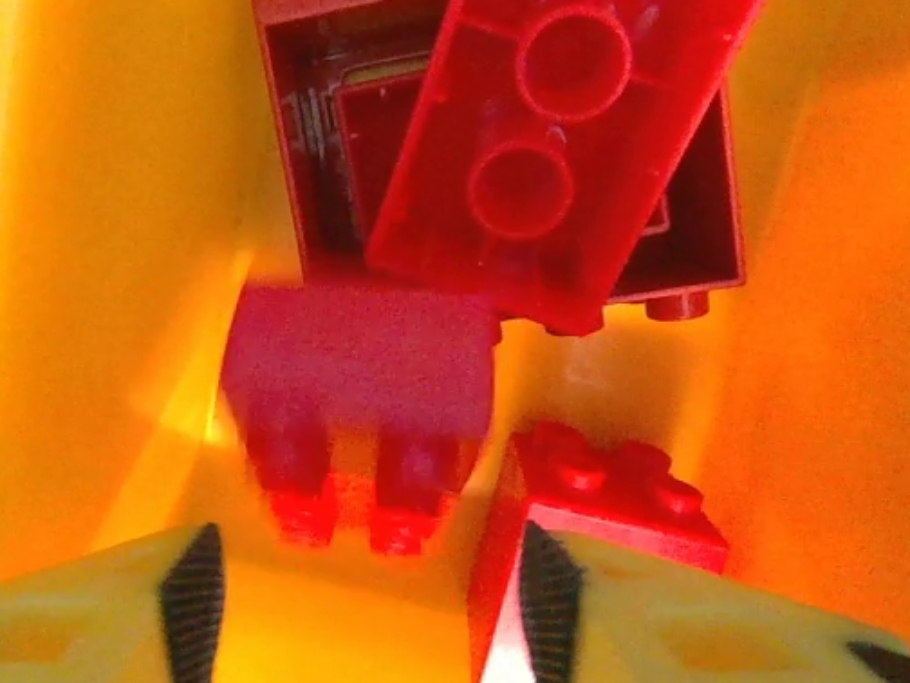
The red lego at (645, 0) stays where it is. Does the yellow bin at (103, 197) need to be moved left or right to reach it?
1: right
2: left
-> 1
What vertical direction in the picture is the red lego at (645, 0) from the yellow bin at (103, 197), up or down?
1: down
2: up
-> 2
